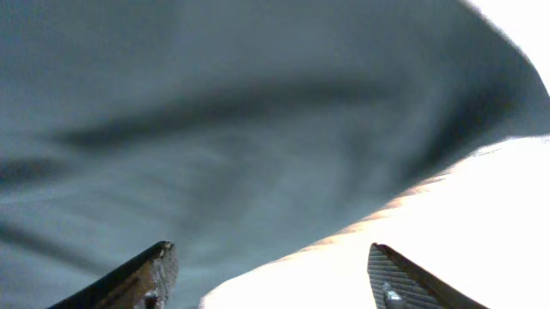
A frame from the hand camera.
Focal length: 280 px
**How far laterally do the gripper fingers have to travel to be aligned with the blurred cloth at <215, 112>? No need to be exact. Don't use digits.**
Twenty-eight millimetres to the left

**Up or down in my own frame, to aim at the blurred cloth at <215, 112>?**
Up

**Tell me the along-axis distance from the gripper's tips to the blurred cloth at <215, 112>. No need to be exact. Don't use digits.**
Fifty-nine millimetres

